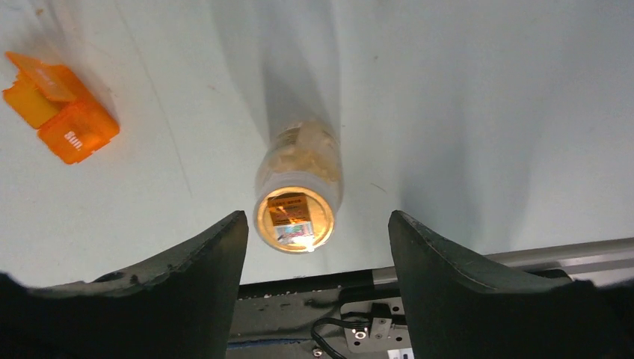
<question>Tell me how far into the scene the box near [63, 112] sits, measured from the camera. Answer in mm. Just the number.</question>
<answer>206</answer>
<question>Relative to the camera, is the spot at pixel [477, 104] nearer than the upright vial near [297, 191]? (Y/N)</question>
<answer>N</answer>
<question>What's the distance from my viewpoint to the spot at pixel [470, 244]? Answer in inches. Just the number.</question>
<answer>11</answer>
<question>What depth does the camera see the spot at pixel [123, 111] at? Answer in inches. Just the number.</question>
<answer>9</answer>
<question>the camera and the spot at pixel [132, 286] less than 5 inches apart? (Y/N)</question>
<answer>Y</answer>
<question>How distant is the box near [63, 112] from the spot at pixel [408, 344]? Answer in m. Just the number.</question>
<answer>0.34</answer>
